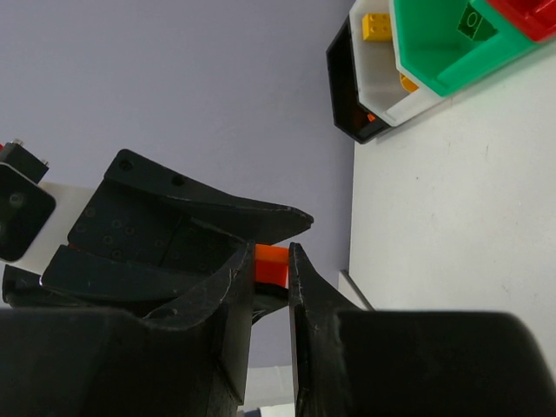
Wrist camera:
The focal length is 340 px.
> Who is nearer to the camera, the black bin at (344, 77) or pixel (301, 303)?
pixel (301, 303)
> how far the yellow lego at (375, 26) from pixel (329, 170)
Measure in cm. Number only.
35.6
> the depth at the yellow lego at (375, 26) in cm? Number only.
48.3
